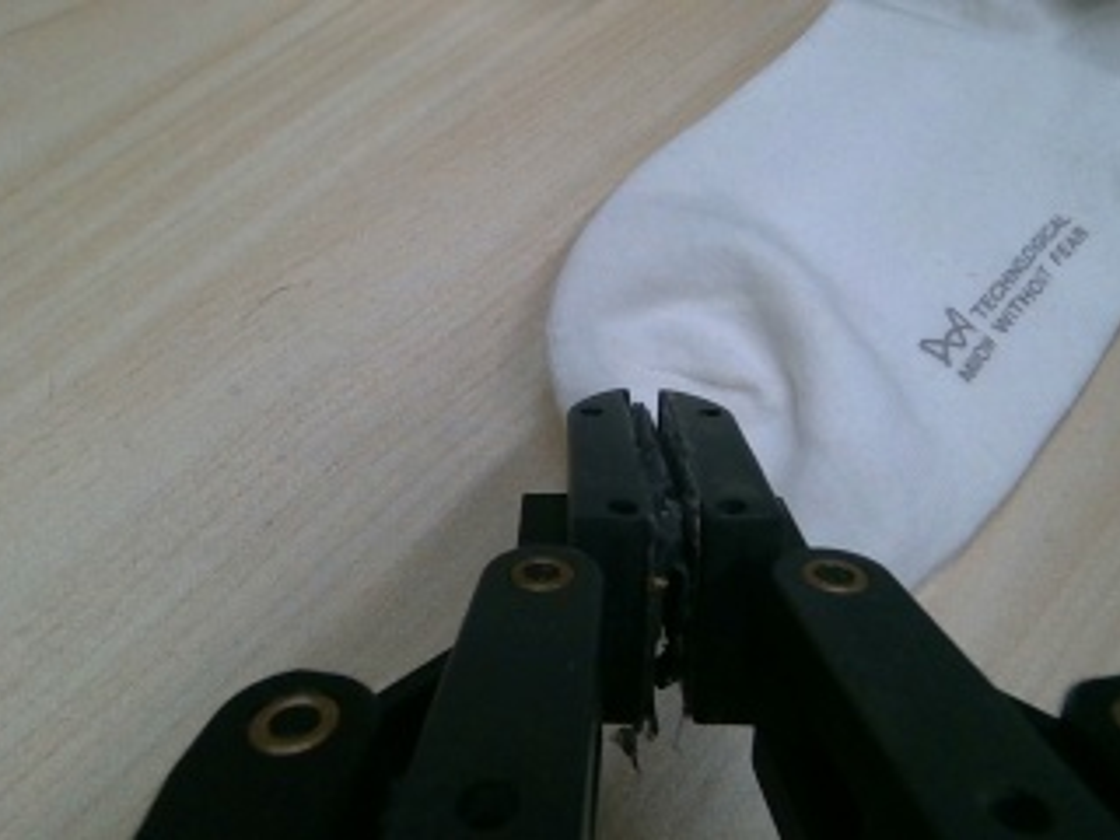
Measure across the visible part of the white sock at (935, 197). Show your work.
Physical size ≈ 8.4 cm
Endpoints: (778, 60), (1105, 346)
Size in the image = √((1105 − 778)² + (346 − 60)²) = 434 px
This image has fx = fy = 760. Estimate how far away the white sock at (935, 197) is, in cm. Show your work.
Distance from the camera = focal length × physical size / size in the image = 760 × 8.4 / 434 = 14.7 cm
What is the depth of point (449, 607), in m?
0.105
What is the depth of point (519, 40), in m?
0.152
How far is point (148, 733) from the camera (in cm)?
9.4
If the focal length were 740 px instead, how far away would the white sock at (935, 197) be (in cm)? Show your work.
Distance from the camera = focal length × physical size / size in the image = 740 × 8.4 / 434 = 14.3 cm
